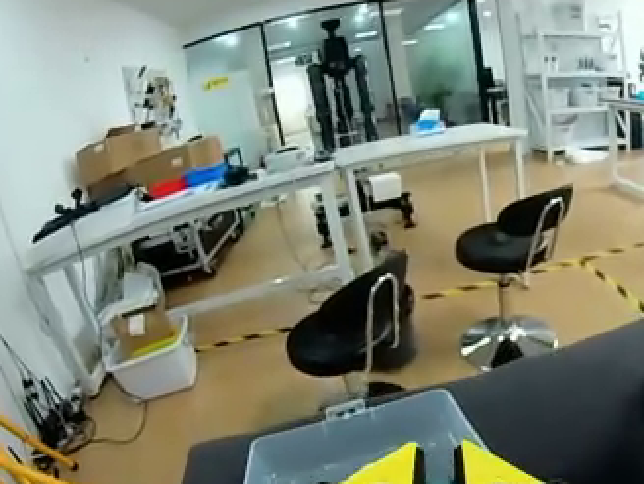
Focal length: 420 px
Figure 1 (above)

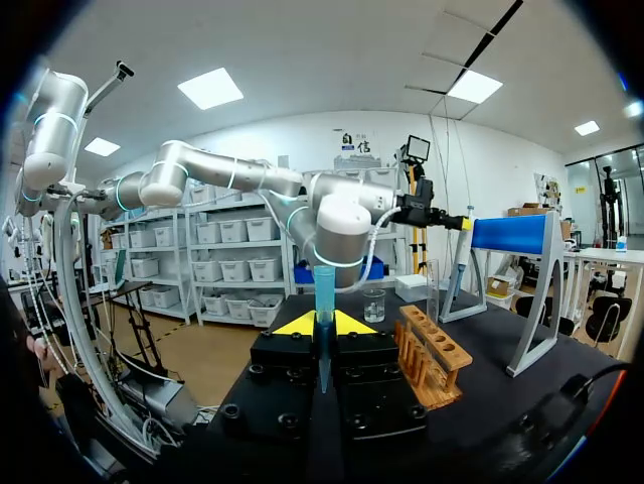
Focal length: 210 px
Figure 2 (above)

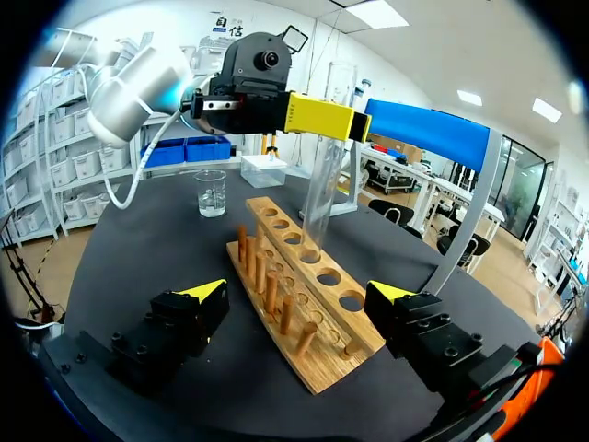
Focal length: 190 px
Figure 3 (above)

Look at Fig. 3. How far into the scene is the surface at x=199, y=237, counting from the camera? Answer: around 31 cm
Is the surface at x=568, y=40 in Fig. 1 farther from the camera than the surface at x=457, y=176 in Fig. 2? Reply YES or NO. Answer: YES
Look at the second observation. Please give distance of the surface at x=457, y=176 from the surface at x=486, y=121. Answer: around 126 cm
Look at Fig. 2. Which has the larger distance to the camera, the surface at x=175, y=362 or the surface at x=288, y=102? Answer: the surface at x=288, y=102
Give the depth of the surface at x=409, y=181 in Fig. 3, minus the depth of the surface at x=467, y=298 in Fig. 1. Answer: 145 cm
